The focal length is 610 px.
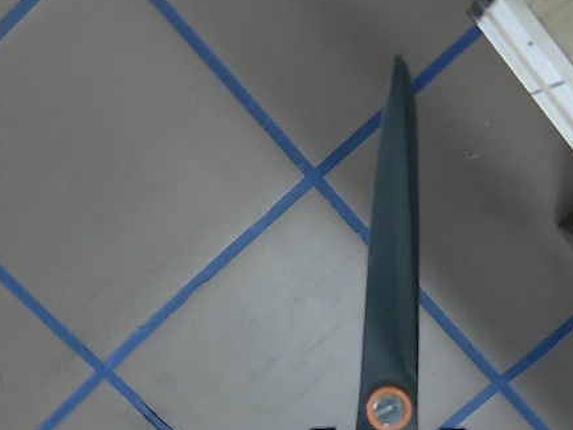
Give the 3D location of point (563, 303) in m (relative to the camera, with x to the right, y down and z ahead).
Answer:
(0.233, 0.074, 0.495)

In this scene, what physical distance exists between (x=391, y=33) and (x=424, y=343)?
253 mm

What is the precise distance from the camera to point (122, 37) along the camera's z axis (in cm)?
48.6

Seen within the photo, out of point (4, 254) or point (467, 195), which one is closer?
point (467, 195)

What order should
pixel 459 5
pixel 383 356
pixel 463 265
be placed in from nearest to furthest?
pixel 383 356
pixel 459 5
pixel 463 265

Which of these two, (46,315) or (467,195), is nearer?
(467,195)

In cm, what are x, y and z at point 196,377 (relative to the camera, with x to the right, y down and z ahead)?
(-7.6, 13.9, 52.5)

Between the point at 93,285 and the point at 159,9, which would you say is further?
the point at 93,285

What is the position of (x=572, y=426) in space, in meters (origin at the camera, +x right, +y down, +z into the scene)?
(0.251, 0.186, 0.511)

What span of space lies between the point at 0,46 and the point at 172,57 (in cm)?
13.0

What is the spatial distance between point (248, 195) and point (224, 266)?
0.06m

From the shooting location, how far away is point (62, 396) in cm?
53.5

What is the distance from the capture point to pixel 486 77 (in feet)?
1.55

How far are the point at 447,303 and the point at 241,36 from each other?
0.889 feet

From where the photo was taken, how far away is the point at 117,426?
0.54m

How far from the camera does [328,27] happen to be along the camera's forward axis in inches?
18.69

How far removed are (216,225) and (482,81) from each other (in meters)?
0.24

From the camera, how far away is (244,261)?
1.663 ft

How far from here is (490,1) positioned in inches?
12.86

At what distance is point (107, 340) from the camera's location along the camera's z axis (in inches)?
20.65

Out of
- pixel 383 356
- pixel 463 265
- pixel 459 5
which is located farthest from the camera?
pixel 463 265

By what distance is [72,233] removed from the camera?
1.680ft

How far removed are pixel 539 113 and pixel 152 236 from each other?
0.33 meters
